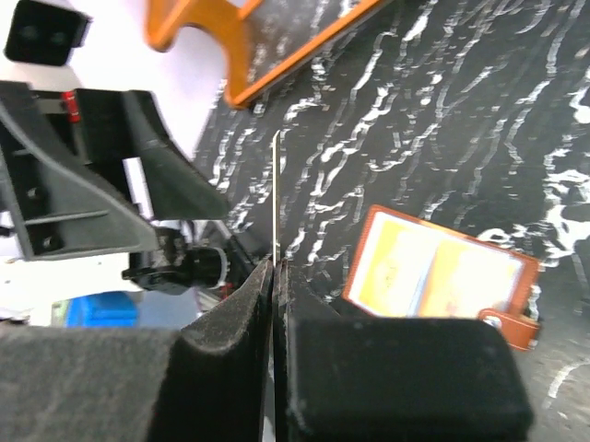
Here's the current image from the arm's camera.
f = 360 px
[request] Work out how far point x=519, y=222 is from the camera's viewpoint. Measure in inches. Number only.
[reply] 10.8
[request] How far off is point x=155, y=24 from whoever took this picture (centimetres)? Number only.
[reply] 50.2
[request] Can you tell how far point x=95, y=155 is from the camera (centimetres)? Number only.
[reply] 24.0
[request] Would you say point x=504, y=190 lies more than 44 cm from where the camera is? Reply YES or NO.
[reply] NO.
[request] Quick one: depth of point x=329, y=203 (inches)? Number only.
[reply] 16.8
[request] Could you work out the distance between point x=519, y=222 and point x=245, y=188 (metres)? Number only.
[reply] 0.389
